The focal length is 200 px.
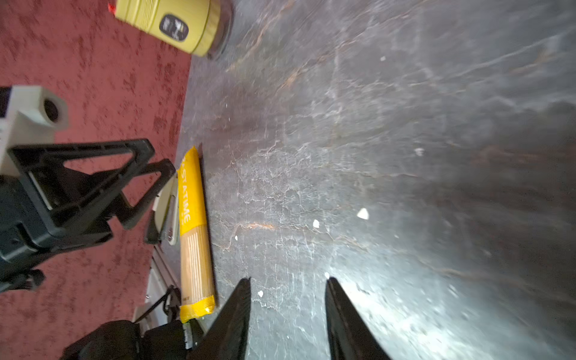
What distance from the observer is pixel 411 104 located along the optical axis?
14.9cm

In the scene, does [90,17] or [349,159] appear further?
[90,17]

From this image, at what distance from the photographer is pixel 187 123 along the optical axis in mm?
485

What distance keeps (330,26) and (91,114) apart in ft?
1.77

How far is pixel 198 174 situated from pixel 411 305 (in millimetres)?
362

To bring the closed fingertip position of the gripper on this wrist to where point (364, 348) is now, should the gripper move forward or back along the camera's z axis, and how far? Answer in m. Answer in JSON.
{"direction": "back", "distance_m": 0.035}

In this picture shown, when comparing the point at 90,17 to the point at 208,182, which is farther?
the point at 90,17

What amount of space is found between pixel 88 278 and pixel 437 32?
2.479 ft

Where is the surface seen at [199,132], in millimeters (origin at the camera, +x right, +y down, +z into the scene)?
(-180, -84, 428)

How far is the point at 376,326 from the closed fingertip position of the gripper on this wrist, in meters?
0.10

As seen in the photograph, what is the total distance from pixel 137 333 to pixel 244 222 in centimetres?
22.1

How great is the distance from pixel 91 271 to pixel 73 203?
0.52 m

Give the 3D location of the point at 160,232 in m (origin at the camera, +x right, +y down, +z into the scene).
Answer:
(-0.274, 0.120, 0.447)

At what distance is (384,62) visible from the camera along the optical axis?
6.55 inches

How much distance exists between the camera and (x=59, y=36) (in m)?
0.41

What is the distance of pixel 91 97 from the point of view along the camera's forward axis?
17.73 inches

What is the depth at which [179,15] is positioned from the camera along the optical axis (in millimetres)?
316

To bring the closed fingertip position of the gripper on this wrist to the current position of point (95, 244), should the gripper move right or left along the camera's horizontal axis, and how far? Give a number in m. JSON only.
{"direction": "left", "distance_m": 0.170}

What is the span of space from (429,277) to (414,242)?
2.1cm

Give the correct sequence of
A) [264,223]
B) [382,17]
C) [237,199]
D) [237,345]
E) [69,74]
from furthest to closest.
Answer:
[69,74] → [237,199] → [264,223] → [382,17] → [237,345]

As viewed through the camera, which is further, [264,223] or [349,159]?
[264,223]

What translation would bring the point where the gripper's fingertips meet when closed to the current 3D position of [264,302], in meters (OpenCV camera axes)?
(-0.023, 0.089, 0.142)

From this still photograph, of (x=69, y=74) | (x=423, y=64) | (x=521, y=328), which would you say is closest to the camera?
(x=521, y=328)

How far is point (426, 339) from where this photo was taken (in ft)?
0.42

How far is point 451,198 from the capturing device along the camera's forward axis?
5.04 inches

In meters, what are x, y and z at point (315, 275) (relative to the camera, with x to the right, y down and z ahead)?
(0.029, 0.089, 0.192)

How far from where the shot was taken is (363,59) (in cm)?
18.1
